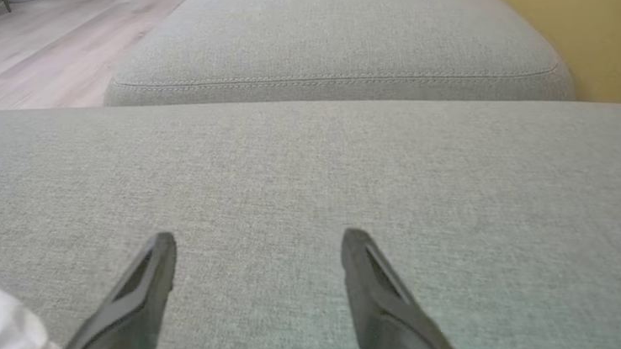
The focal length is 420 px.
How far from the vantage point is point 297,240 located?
17.3 cm

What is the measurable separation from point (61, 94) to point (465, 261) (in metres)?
1.484

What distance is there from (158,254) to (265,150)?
151mm

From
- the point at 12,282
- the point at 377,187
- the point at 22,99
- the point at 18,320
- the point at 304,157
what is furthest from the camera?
the point at 22,99

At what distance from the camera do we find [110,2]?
8.155ft

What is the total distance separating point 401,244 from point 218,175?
9.9cm

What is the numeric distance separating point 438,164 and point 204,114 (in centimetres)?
16.6

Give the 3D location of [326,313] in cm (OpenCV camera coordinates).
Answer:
(0.6, 4.8, 14.3)

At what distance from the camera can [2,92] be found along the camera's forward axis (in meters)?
1.350

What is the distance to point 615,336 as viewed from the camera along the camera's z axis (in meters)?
0.141

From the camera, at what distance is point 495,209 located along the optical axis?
0.638ft

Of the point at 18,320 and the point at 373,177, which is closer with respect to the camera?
the point at 18,320

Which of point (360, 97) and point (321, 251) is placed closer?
point (321, 251)

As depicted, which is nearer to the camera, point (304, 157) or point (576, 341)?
point (576, 341)

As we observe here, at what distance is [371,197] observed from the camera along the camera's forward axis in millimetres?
200

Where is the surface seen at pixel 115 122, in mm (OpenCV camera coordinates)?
(-141, -38, 289)

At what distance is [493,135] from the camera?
10.39 inches

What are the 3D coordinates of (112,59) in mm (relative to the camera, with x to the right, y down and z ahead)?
(-782, -459, 1591)

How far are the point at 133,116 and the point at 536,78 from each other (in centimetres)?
40.2

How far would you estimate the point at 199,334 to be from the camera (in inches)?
5.26

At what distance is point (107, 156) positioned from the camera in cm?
23.4

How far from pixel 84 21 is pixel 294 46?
83.80 inches

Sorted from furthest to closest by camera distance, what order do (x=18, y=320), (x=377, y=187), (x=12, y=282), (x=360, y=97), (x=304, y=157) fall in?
(x=360, y=97) → (x=304, y=157) → (x=377, y=187) → (x=12, y=282) → (x=18, y=320)
